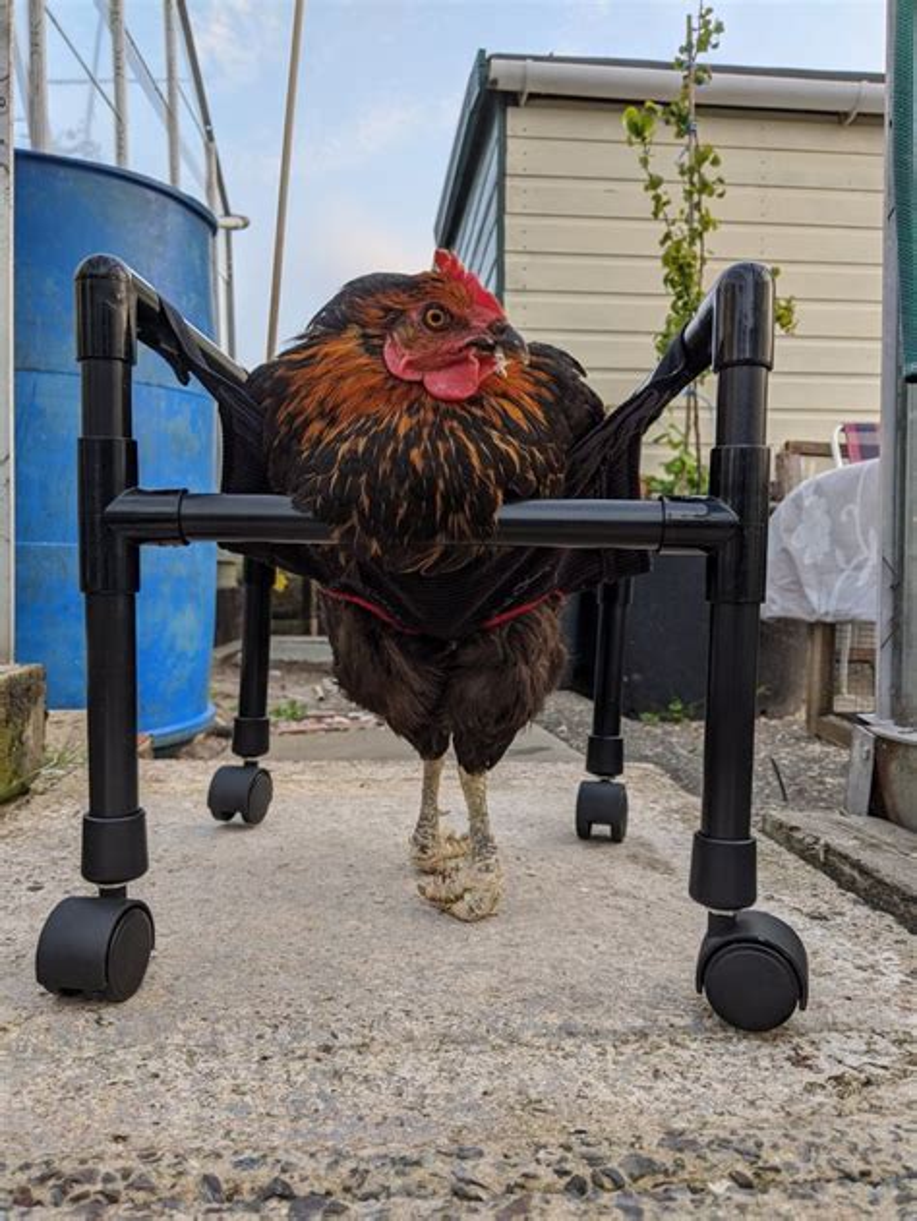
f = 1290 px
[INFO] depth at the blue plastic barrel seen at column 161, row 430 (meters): 1.9
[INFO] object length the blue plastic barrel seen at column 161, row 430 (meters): 0.8
